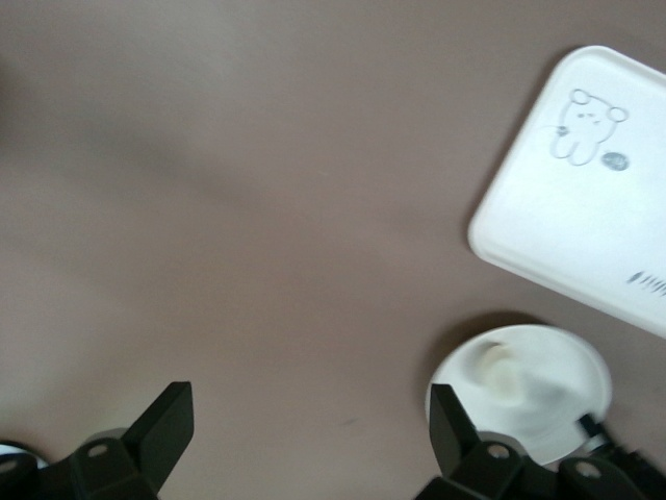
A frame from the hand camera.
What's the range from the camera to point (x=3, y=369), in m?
0.514 m
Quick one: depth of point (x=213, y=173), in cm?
42.2 cm
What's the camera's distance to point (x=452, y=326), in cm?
46.6 cm
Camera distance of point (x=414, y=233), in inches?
17.0 in
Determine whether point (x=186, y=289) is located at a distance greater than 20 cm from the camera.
Yes
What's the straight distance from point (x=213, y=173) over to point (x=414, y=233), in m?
0.222 m
